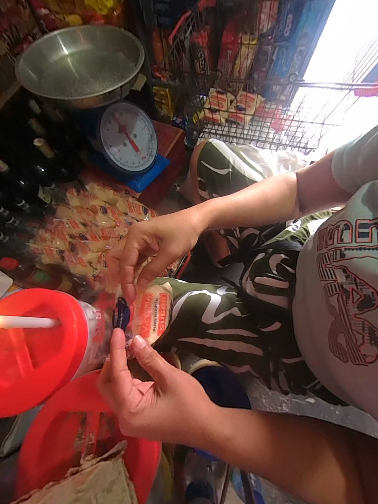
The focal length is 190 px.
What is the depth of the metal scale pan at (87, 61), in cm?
48.7
